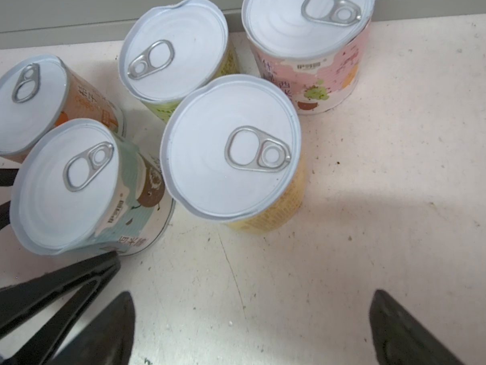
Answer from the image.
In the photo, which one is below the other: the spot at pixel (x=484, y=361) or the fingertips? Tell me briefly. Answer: In the photo, the spot at pixel (x=484, y=361) is below the fingertips.
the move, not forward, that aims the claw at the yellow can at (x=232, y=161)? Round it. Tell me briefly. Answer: Slide 0.01 m to the left and 0.02 m up.
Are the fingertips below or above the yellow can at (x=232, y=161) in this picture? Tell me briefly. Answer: In the picture, the fingertips are below the yellow can at (x=232, y=161).
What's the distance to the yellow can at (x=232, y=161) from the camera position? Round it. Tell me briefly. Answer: It's about 0.13 m away.
